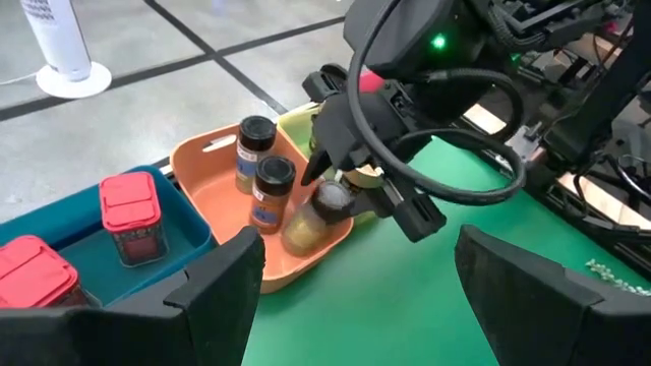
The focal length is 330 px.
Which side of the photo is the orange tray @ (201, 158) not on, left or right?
right
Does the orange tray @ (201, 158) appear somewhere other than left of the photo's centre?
no
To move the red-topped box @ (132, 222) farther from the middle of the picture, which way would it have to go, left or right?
left
